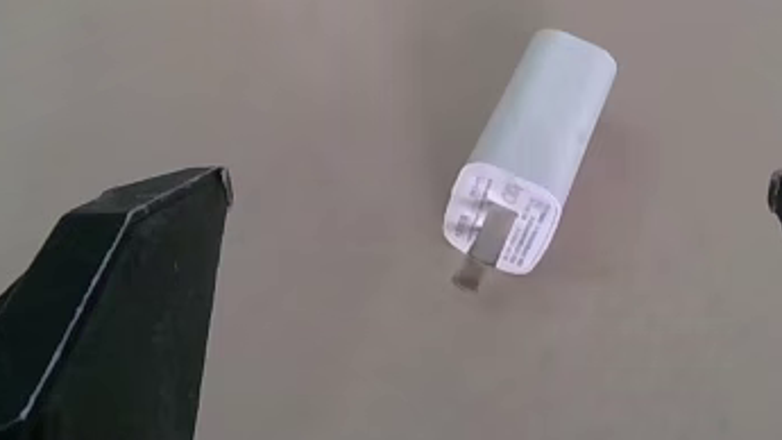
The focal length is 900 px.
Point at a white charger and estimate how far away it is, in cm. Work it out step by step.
Position in the image: (533, 144)
Edge pixels: (482, 265), (571, 35)
Apparent size = sqrt((571 - 482)**2 + (265 - 35)**2) = 247 px
Physical size ~ 6.0 cm
Depth = focal length * physical size / apparent size = 900 * 6.0 / 247 = 21.9 cm
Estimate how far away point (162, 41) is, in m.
0.251
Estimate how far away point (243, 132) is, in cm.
23.9
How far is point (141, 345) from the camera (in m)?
0.074
